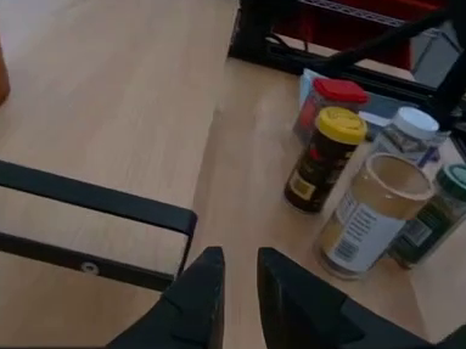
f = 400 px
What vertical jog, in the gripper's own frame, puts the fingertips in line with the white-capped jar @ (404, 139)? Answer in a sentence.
In the gripper frame, the vertical correction needed to align with the white-capped jar @ (404, 139) is 0.031 m down.
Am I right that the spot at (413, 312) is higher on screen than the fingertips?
No.
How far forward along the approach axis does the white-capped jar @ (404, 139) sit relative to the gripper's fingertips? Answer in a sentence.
Measured along the approach axis, the fingertips are short of the white-capped jar @ (404, 139) by 0.324 m.
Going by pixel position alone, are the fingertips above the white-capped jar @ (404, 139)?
No.
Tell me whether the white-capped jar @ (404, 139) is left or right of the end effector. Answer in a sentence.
The side of the gripper that the white-capped jar @ (404, 139) is on is the right.
